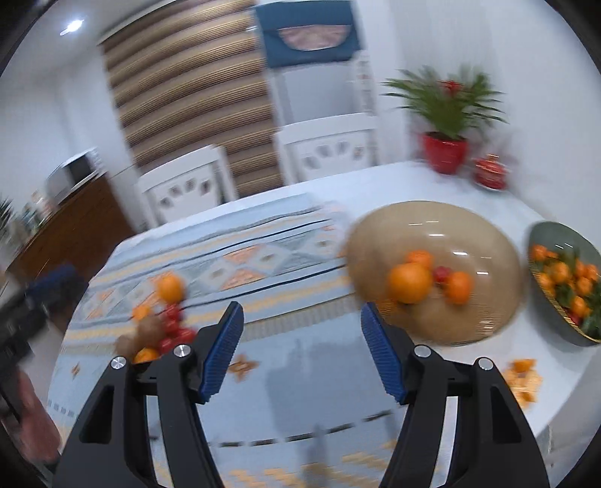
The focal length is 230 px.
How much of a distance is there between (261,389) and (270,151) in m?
1.82

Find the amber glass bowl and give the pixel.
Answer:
(488, 240)

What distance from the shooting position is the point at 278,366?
0.26 meters

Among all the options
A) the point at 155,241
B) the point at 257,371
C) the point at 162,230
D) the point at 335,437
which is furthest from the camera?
the point at 162,230

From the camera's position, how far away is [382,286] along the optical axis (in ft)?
1.03

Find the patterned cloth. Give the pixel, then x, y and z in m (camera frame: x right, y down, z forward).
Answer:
[263,248], at (-0.071, 0.001, 0.437)

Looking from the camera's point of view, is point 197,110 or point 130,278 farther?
point 197,110

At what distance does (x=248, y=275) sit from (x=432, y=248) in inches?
12.52

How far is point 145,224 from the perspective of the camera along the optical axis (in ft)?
6.20

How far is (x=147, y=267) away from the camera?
0.47m

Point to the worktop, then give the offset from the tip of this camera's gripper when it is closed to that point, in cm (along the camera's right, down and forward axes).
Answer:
(406, 188), offset (27.7, -19.4, 42.5)

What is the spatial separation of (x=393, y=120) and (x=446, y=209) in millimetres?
528

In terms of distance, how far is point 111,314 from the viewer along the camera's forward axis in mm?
369

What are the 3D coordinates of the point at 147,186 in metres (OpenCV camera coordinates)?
(-0.580, -0.233, 0.720)

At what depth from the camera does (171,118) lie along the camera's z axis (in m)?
1.43

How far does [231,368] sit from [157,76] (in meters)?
2.04

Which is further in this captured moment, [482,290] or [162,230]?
[162,230]

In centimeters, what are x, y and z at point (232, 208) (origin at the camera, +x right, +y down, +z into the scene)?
(-19.8, -11.5, 64.6)

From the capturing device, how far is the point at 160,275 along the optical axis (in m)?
0.44

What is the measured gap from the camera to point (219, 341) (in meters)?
0.08
